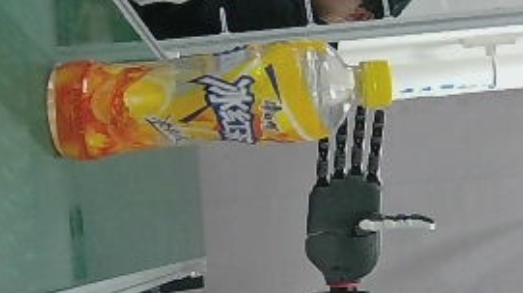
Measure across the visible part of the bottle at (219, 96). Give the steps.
Actual span ~ 5.6 cm
Edge pixels: (216, 55), (223, 140)
Apparent span = sqrt((223 - 216)**2 + (140 - 55)**2) = 85 px
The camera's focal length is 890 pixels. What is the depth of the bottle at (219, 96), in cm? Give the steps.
Depth = focal length * actual span / apparent span = 890 * 5.6 / 85 = 58.6 cm
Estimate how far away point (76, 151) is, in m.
0.587
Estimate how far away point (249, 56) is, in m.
0.582
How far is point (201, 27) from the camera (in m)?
1.968
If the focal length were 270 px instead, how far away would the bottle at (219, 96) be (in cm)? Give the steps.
Depth = focal length * actual span / apparent span = 270 * 5.6 / 85 = 17.8 cm
